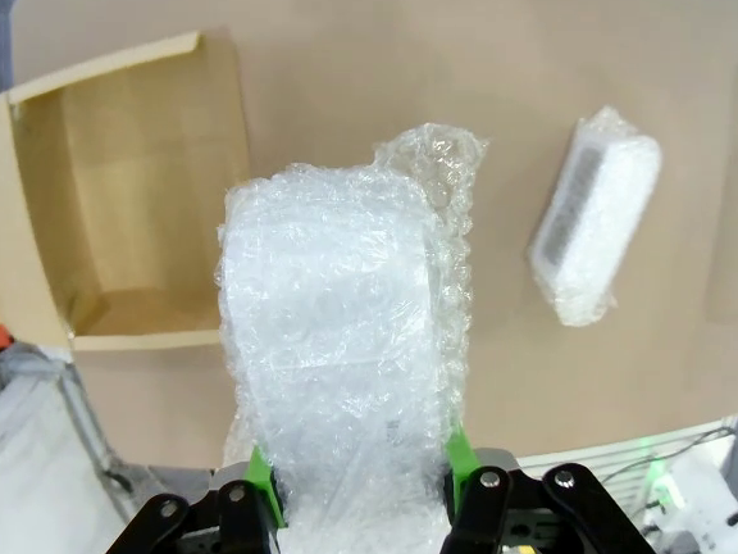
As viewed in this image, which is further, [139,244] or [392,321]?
[139,244]

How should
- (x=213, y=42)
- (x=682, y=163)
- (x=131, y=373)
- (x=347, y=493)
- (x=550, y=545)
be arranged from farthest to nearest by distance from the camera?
(x=131, y=373) > (x=682, y=163) > (x=213, y=42) > (x=347, y=493) > (x=550, y=545)

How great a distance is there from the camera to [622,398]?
0.521m

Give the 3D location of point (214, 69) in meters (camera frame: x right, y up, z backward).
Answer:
(-0.133, 0.182, -0.364)

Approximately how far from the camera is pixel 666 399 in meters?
0.528

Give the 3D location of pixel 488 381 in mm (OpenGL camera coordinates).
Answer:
(135, -116, -500)

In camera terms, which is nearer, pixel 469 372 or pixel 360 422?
pixel 360 422

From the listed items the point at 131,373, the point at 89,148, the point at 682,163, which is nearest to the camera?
the point at 89,148

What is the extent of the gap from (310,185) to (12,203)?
365 millimetres

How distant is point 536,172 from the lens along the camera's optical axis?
0.412 m

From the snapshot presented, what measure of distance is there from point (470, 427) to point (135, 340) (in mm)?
383

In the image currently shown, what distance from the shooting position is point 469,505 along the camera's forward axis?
0.297 ft

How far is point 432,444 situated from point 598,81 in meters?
0.405

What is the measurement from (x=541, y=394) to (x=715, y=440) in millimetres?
623

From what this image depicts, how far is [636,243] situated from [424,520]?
433mm

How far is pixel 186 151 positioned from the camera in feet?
1.279

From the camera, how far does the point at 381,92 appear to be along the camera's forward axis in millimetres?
382

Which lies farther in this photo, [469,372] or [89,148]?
[469,372]

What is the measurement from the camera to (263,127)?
38.9 centimetres

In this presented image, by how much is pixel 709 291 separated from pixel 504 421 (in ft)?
1.007

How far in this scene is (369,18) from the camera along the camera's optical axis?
14.03 inches

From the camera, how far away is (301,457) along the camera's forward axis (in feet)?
0.363

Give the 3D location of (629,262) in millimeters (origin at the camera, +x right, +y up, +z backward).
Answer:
(282, 18, -450)
